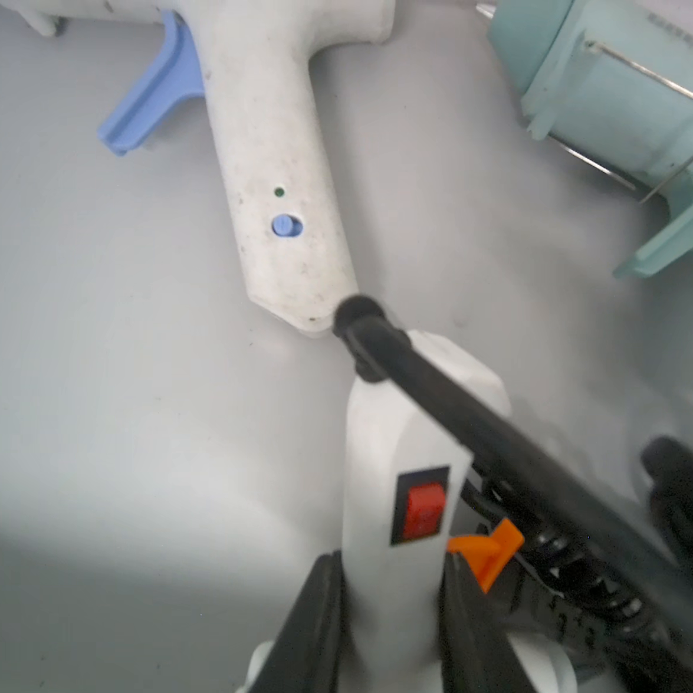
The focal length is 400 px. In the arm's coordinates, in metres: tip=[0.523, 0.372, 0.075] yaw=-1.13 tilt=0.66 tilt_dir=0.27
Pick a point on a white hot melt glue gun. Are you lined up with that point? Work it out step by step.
White hot melt glue gun: at (403, 442)
Going straight down, the gripper lands at: (390, 575)
Error right in the picture ≈ -0.003 m
Error up in the picture ≈ 0.030 m
Picture right, in the arm's axes = (cos(yaw), sin(yaw)) = (cos(-1.13), sin(-1.13)) = (0.427, -0.904)
Picture up, in the arm's axes = (-sin(yaw), cos(yaw)) = (0.904, 0.427)
Move = error right × picture right + error up × picture up = -0.003 × (0.427, -0.904) + 0.030 × (0.904, 0.427) = (0.026, 0.016) m
Target = tip + move = (0.523, 0.372) + (0.026, 0.016) = (0.549, 0.388) m
Length of the move = √(0.026² + 0.016²) = 0.031 m
Lined up (within 0.02 m)? 0.031 ≥ 0.02, so no
